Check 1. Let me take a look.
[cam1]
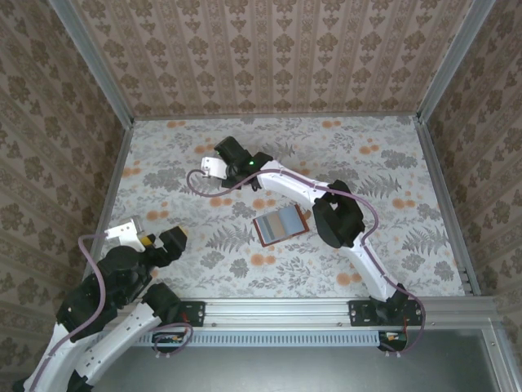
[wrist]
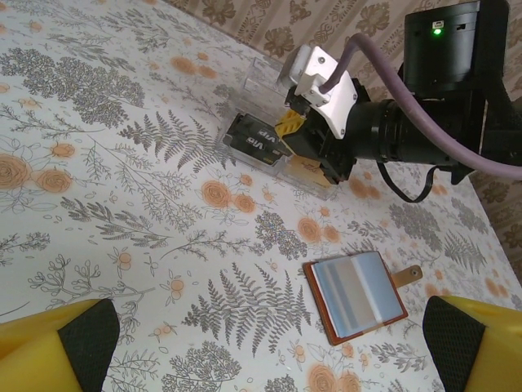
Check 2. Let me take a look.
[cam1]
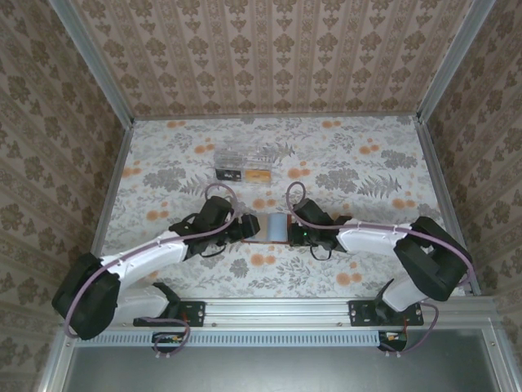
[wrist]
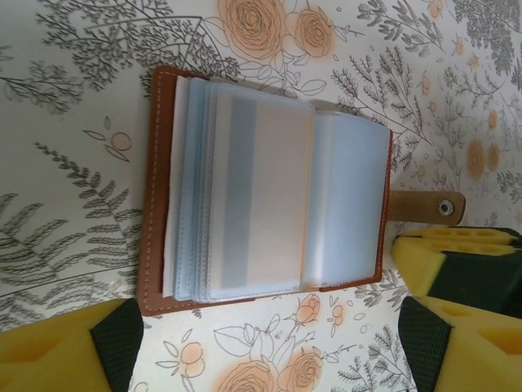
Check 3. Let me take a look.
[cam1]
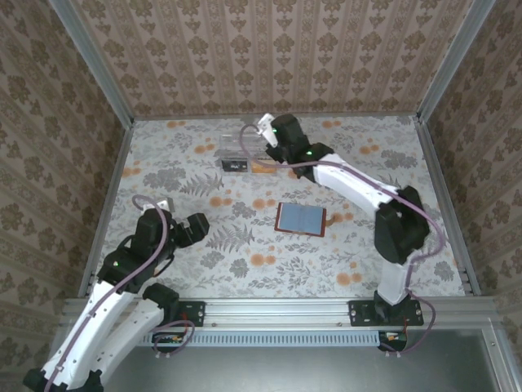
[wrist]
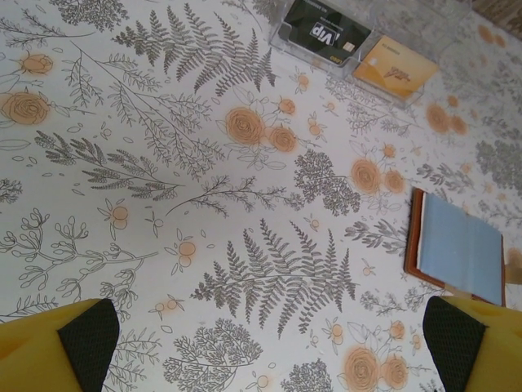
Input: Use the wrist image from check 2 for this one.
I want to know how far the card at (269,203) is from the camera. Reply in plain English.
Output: The card at (269,203) lies at roughly 156 millimetres from the camera.
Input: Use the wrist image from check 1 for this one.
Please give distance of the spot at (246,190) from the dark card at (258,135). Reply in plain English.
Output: distance from the spot at (246,190) to the dark card at (258,135) is roughly 80 millimetres
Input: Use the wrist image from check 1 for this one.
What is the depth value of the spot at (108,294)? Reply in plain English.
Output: The estimated depth of the spot at (108,294) from the camera is 286 millimetres.
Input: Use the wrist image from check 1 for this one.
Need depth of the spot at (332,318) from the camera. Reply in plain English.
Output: The range from the camera to the spot at (332,318) is 387 millimetres.
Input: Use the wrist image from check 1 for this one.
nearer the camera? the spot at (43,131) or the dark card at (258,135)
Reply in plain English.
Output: Comparing the spot at (43,131) with the dark card at (258,135), the nearer to the camera is the spot at (43,131).
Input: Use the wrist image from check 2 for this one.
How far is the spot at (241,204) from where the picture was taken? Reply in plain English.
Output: The distance between the lens and the spot at (241,204) is 147 millimetres.
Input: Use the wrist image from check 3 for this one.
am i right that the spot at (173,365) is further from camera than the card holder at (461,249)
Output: No
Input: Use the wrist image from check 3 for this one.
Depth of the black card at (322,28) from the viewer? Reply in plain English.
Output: The distance between the camera and the black card at (322,28) comes out to 338 millimetres.
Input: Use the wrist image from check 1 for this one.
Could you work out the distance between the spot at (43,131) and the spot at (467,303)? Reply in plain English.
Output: The direct distance between the spot at (43,131) and the spot at (467,303) works out to 392 millimetres.
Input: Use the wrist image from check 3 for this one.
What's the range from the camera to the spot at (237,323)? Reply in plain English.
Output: The spot at (237,323) appears at a camera distance of 256 millimetres.
